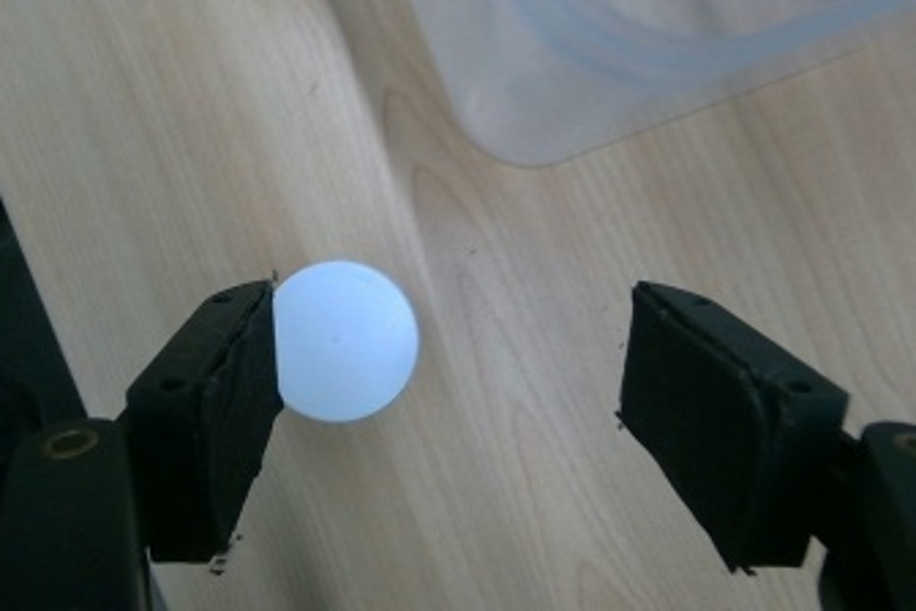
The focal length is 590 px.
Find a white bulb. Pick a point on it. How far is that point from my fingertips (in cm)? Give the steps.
Where the fingertips would meet: at (446, 329), depth ≈ 11.2 cm
White bulb: at (347, 339), depth ≈ 14.7 cm
Forward = object depth - fingertip depth = 14.7 - 11.2 = 3.5 cm
Right of the fingertips ≈ -2.2 cm
Down from the fingertips ≈ 0.5 cm
Distance = √(forward² + right² + down²) = √(3.5² + (-2.2)² + 0.5²) = 4.2 cm
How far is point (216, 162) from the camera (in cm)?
19.9
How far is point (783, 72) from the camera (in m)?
0.21
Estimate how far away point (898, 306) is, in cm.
21.1
